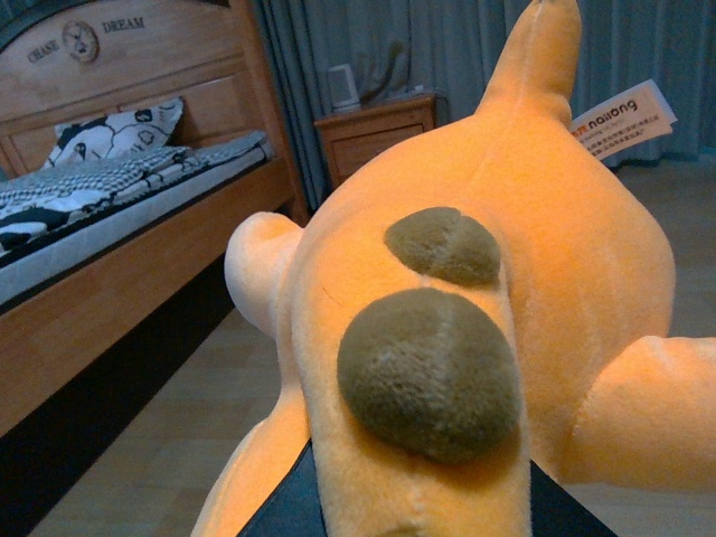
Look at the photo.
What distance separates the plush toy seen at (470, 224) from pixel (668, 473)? Approximately 3 inches
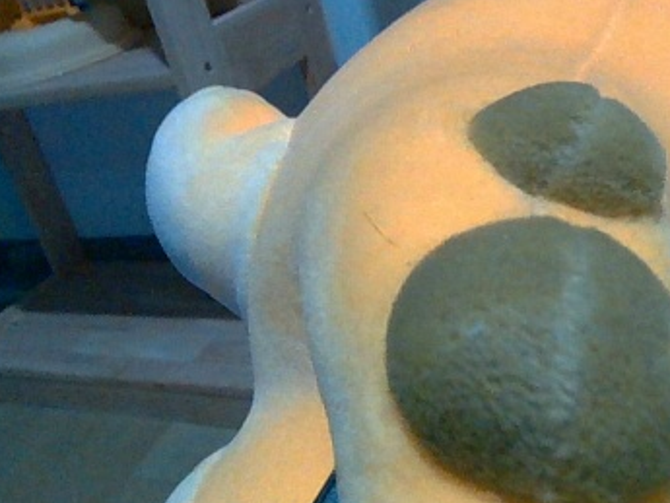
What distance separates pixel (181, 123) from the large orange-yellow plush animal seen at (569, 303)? Approximately 6 inches
